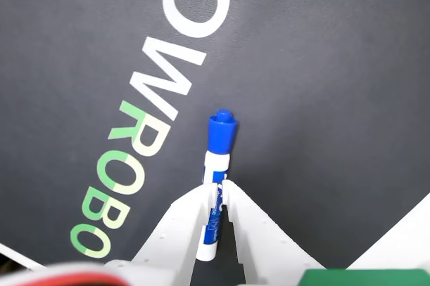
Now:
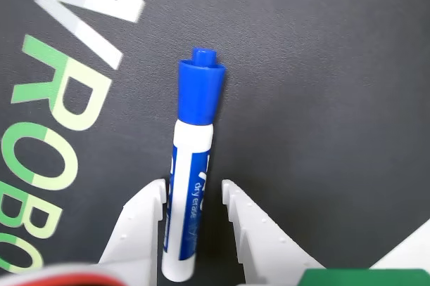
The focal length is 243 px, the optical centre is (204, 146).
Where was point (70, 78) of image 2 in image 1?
[145, 125]
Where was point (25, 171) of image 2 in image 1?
[110, 181]
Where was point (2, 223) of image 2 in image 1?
[87, 217]
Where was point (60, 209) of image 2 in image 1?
[129, 208]
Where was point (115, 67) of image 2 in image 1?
[173, 119]
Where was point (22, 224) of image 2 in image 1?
[101, 218]
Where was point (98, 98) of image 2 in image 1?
[161, 136]
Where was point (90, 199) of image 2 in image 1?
[149, 201]
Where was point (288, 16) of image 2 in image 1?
[277, 91]
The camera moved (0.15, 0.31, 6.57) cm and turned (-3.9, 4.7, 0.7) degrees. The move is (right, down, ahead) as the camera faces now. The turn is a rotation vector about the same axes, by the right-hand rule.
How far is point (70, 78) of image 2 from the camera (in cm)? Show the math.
Match in image 1: (145, 125)
Lens distortion: small
Without the rotation = (145, 125) rotated by (3.9, -4.7, -0.7) degrees = (122, 108)
Parallax in x = 122 - 70 = 52 px
Pixels from centre = 122 - 204 = -82 px
Depth = (focal length * move right - pixels from centre * move ahead) / parallax = (243 * 0.15 - (-82) * 6.57) / 52 = (36.45 - (-538.74)) / 52 = 575.19 / 52 = 11.1 cm
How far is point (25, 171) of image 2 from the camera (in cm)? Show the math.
Match in image 1: (110, 181)
Lens distortion: small
Without the rotation = (110, 181) rotated by (3.9, -4.7, -0.7) degrees = (87, 166)
Parallax in x = 87 - 25 = 62 px
Pixels from centre = 87 - 204 = -117 px
Depth = (focal length * move right - pixels from centre * move ahead) / parallax = (243 * 0.15 - (-117) * 6.57) / 62 = (36.45 - (-768.69)) / 62 = 805.14 / 62 = 13.0 cm
